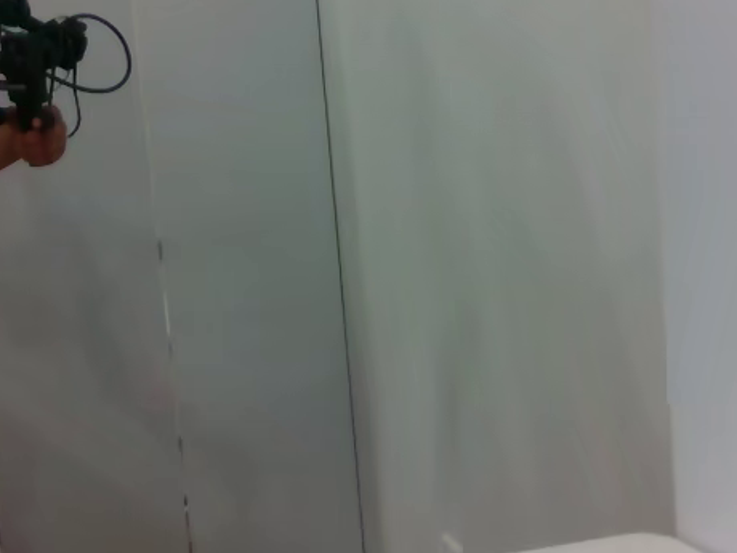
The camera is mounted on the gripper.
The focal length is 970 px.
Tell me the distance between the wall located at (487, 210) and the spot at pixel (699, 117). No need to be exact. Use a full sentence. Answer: The segment joining the wall located at (487, 210) and the spot at pixel (699, 117) has a length of 0.6 meters.
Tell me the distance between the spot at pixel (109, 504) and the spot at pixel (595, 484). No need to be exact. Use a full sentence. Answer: The segment joining the spot at pixel (109, 504) and the spot at pixel (595, 484) has a length of 1.1 meters.
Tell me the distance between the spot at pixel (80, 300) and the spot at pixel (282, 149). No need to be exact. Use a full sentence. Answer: The segment joining the spot at pixel (80, 300) and the spot at pixel (282, 149) has a length of 0.5 meters.
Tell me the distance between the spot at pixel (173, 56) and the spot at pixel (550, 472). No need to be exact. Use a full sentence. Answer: The segment joining the spot at pixel (173, 56) and the spot at pixel (550, 472) has a length of 1.1 meters.
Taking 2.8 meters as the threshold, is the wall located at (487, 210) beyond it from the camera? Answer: Nope.
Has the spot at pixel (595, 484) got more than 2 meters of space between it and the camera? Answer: Nope.
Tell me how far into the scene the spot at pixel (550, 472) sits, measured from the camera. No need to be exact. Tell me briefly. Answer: The spot at pixel (550, 472) sits 1.2 meters from the camera.
